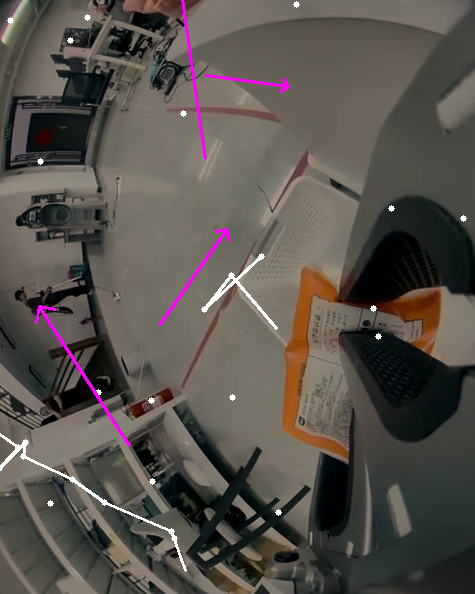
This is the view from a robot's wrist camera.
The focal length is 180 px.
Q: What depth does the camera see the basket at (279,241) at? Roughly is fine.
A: It's about 34 cm away.
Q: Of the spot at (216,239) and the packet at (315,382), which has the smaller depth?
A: The nearer one is the packet at (315,382).
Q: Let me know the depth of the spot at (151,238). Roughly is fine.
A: The camera is 118 cm from the spot at (151,238).
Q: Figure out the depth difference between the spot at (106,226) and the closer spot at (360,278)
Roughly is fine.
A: Close to 228 cm.
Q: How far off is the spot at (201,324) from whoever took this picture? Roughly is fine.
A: 89 cm, roughly.
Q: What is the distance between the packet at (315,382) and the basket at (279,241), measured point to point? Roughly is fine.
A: 29 cm
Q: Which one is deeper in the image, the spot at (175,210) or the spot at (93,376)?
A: Probably the spot at (93,376).
